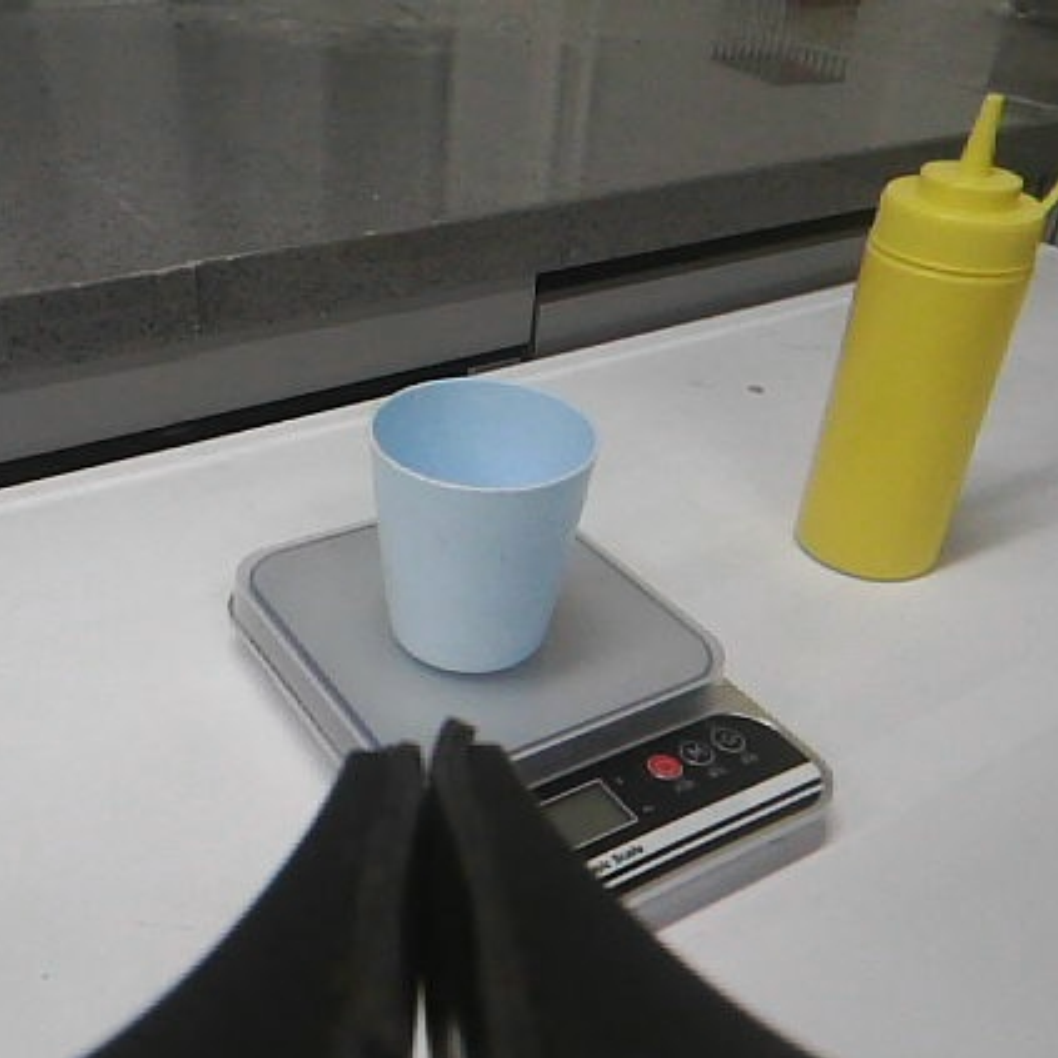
Tell me if the cup is wider than 10 cm. (Y/N) N
Along its longest axis, how long is the cup? Reply in plain English. Best guess, 10.3 cm.
What's farther from the viewpoint: the cup or the scale? Reply in plain English. The scale sits farther back.
What depth would a depth sensor at the camera report for the bottle? Reply in plain English. The camera is 49.7 cm from the bottle.
The bottle at [916, 366] from the cup at [478, 521], distance? Reply in plain English. They're about 22.7 cm apart.
